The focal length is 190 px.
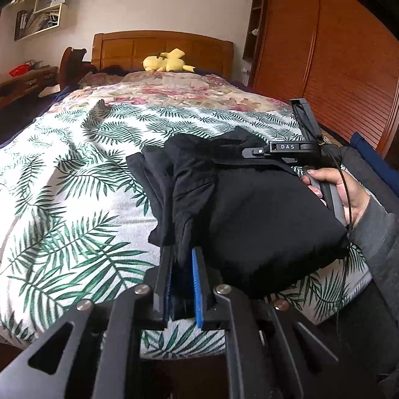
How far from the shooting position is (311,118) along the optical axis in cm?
25.6

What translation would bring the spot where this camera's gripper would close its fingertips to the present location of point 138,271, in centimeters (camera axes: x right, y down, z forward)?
(-4.6, 3.0, 3.5)

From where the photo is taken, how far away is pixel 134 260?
0.562 ft

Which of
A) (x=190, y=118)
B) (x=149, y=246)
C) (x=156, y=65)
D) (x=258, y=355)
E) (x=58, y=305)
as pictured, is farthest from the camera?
(x=156, y=65)

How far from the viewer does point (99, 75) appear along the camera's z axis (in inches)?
45.18

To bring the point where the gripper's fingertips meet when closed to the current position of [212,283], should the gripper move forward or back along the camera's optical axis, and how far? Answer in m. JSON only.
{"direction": "back", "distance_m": 0.040}

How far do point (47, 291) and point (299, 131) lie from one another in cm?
87.9

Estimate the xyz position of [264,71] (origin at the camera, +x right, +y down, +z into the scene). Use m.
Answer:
(0.614, -1.163, 1.359)

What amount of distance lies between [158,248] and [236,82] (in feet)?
6.569

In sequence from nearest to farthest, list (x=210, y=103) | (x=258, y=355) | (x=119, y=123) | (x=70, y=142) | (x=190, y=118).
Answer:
(x=258, y=355)
(x=70, y=142)
(x=119, y=123)
(x=190, y=118)
(x=210, y=103)

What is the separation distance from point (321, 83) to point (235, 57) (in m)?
1.265

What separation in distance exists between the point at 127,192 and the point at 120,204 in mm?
25

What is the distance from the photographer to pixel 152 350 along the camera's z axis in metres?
0.129

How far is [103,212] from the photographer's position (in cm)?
21.3

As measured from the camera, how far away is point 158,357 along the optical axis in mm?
133

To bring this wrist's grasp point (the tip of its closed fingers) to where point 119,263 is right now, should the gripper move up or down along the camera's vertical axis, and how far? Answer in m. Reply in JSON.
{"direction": "down", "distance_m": 0.024}

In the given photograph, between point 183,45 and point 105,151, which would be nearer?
point 105,151

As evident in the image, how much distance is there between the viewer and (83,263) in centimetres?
15.5

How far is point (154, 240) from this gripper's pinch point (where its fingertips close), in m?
0.069

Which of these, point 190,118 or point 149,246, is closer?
point 149,246

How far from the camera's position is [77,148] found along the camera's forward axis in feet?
1.098

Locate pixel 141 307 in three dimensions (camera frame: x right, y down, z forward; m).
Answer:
(-0.024, 0.046, 0.067)

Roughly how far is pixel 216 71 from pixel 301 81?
100.3cm

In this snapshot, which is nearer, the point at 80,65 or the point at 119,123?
the point at 119,123

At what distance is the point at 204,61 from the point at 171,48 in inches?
14.51

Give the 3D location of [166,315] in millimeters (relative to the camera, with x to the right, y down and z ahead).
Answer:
(-13, 48, 67)

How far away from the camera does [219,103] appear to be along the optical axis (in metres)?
0.852
